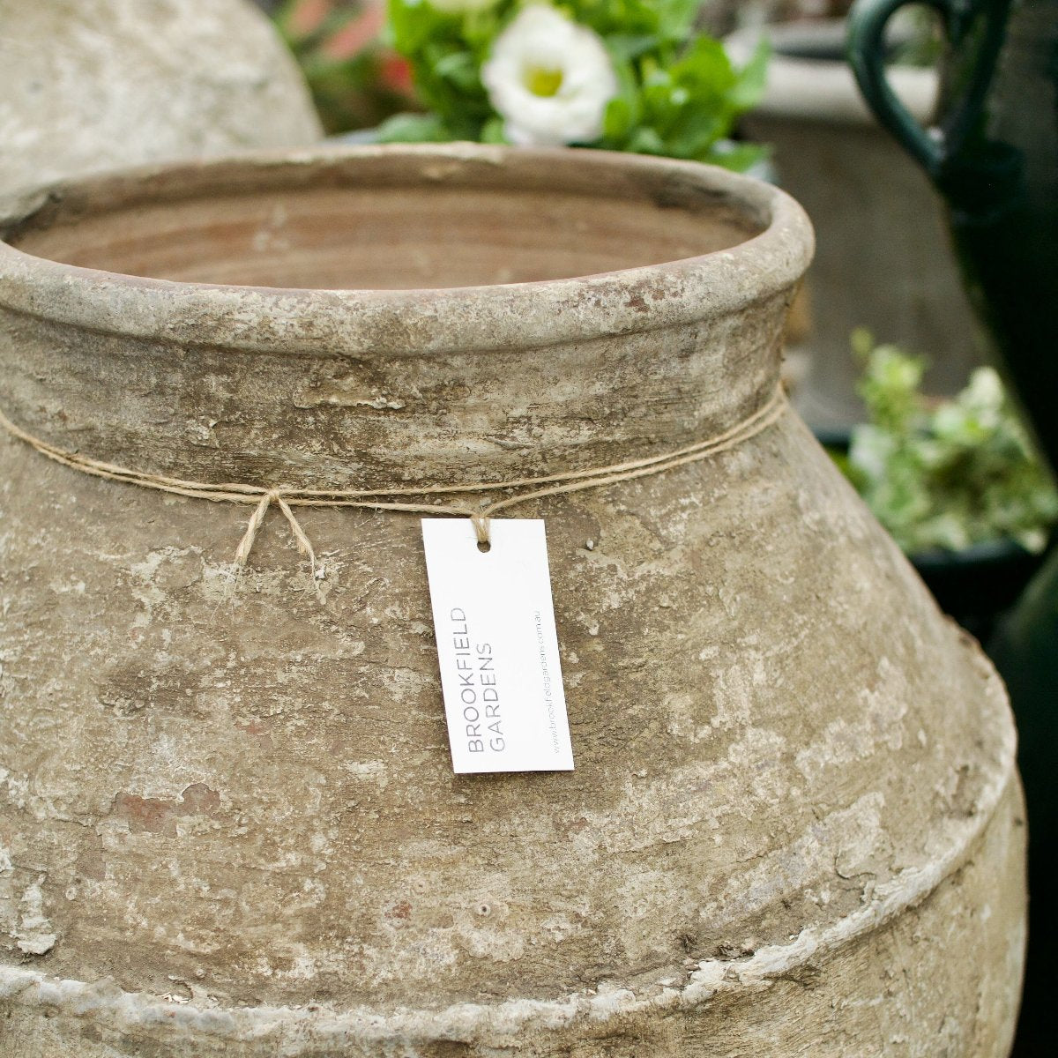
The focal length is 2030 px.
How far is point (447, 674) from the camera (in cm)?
69.1
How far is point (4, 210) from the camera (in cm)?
81.2
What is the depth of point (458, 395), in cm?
68.9
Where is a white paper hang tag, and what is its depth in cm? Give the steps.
Position in the image: (496, 645)
Opposite edges: (469, 518), (517, 771)
Apparent size = √((517 − 469)² + (771 − 518)²) = 258 px
Physical size ≈ 8.8 cm
Depth = focal length × physical size ÷ apparent size = 2030 × 8.8 ÷ 258 = 69.2 cm
